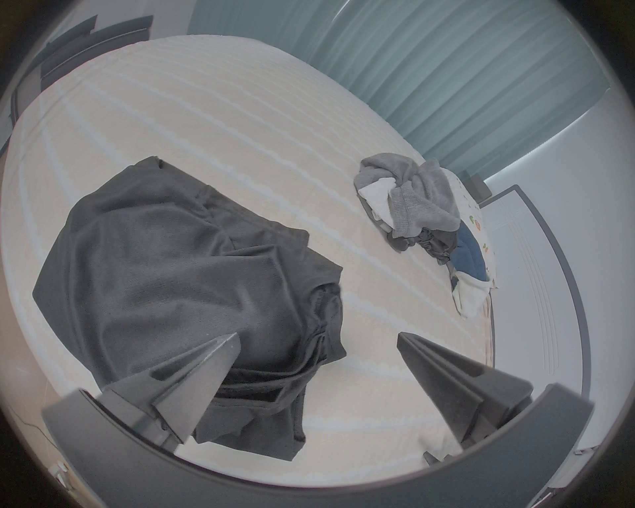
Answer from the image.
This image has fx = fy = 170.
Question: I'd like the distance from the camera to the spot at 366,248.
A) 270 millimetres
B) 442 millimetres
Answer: A)

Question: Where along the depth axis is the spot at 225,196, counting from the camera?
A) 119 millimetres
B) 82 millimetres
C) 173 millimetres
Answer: C)

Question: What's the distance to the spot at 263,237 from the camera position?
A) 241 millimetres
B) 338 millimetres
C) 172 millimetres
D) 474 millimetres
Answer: C)

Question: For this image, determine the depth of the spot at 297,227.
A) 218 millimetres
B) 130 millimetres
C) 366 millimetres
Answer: A)

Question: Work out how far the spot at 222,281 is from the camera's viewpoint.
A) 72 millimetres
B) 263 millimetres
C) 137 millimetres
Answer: C)

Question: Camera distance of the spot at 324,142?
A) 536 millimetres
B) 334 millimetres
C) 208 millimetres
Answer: B)

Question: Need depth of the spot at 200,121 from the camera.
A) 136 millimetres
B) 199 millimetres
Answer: B)

